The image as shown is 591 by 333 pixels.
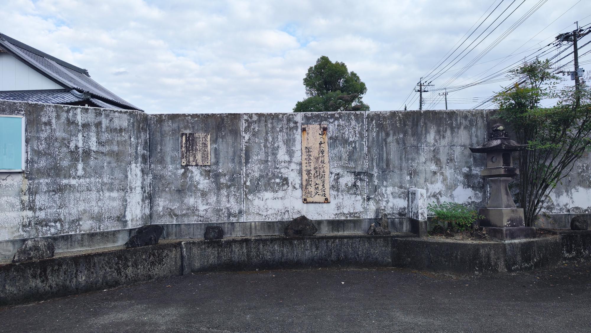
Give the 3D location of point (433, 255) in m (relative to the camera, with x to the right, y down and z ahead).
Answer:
(2.49, 1.61, 6.38)

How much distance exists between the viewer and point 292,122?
7.43 m

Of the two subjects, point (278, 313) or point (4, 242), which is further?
point (4, 242)

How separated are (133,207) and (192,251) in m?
1.46

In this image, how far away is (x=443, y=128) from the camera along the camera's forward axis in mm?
7469

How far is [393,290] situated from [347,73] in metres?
20.2

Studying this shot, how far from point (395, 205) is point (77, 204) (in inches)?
238

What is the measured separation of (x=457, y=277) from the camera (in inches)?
239

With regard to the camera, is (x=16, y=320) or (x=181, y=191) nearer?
(x=16, y=320)

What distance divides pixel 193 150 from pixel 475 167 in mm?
5893

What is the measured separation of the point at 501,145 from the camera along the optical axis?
22.0ft

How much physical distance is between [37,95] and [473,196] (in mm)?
12231

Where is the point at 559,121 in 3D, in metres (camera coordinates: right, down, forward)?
(5.07, -0.87, 6.80)

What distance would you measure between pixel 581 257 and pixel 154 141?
8740 millimetres

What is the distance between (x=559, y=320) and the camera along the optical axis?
4.30m

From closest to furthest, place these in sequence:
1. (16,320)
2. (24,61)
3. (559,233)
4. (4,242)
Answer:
1. (16,320)
2. (4,242)
3. (559,233)
4. (24,61)

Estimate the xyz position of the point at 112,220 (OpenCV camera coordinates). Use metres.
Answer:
(-3.40, 0.99, 6.57)

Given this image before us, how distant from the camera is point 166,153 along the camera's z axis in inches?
285

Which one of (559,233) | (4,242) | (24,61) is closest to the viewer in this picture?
(4,242)

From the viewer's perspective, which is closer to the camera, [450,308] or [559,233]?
[450,308]

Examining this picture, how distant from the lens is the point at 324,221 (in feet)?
24.0

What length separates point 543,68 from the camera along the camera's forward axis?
7.01 meters

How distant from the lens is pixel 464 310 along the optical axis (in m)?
4.65
